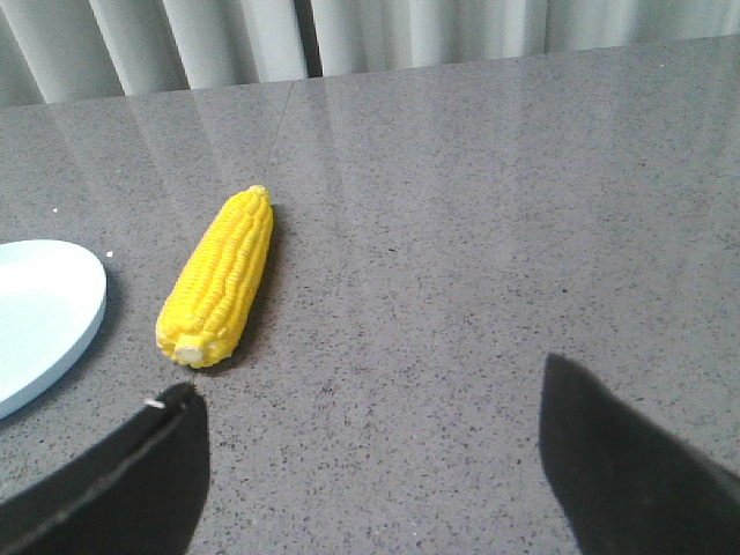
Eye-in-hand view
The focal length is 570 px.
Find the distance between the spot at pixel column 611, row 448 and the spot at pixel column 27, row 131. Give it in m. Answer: Approx. 0.757 m.
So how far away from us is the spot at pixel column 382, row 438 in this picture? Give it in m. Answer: Approx. 0.305 m.
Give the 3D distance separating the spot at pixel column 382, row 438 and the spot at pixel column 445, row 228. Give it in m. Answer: Approx. 0.191 m.
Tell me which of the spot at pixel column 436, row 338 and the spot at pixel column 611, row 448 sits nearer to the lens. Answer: The spot at pixel column 611, row 448.
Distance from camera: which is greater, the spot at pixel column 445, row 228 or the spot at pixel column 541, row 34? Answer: The spot at pixel column 541, row 34.
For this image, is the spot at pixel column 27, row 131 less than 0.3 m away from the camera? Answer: Nope.
